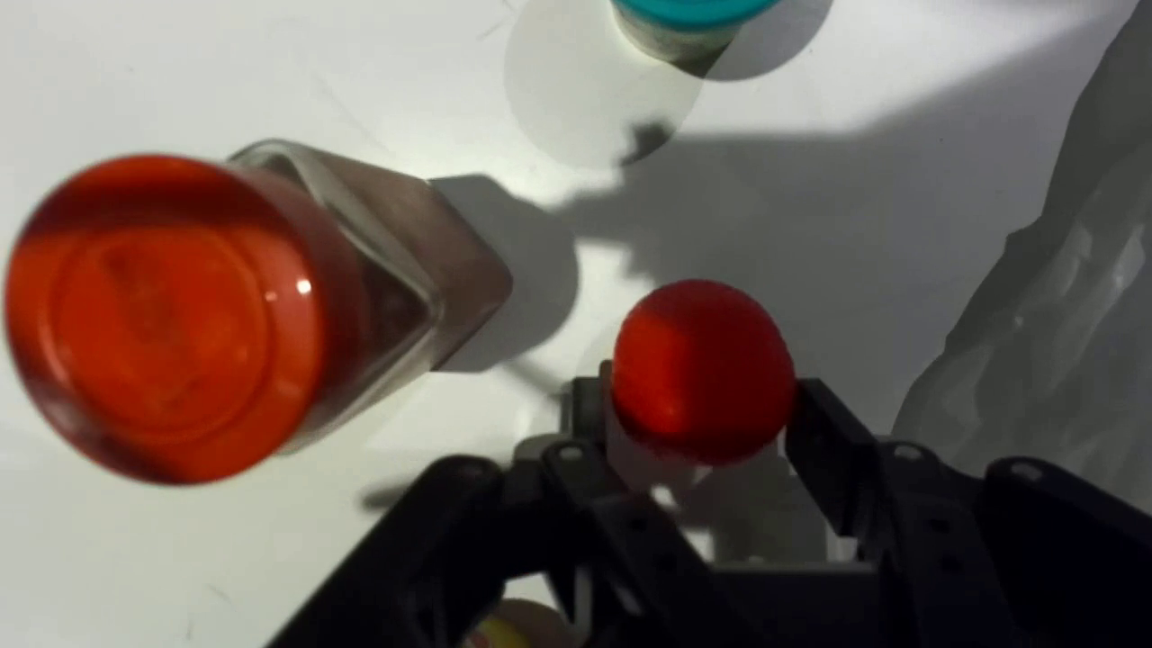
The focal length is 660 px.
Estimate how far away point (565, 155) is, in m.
0.180
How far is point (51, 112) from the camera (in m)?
0.192
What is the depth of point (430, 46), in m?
0.180
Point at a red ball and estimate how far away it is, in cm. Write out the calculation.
Pixel: (705, 369)
Edge pixels: (614, 349), (793, 394)
Span in pixels = √((793 − 614)² + (394 − 349)²) = 185 px
Actual span ≈ 4.1 cm
Distance = focal length × actual span / span in pixels = 660 × 4.1 / 185 = 14.6 cm
